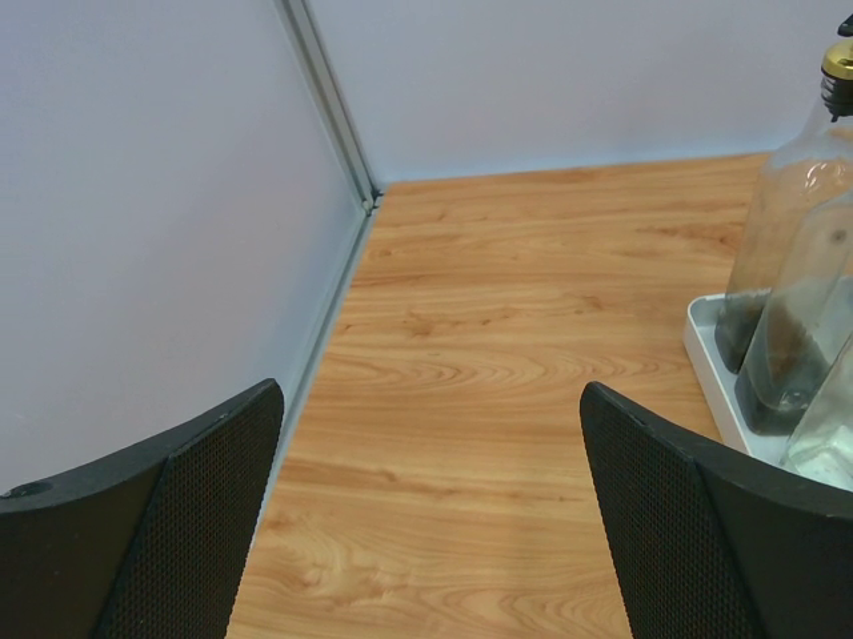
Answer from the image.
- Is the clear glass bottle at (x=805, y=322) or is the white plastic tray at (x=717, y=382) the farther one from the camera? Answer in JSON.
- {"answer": "white plastic tray"}
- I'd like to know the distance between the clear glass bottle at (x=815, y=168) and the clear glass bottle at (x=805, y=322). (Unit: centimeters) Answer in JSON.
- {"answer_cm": 9.4}
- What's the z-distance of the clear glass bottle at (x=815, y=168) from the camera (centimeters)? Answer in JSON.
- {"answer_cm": 30.9}
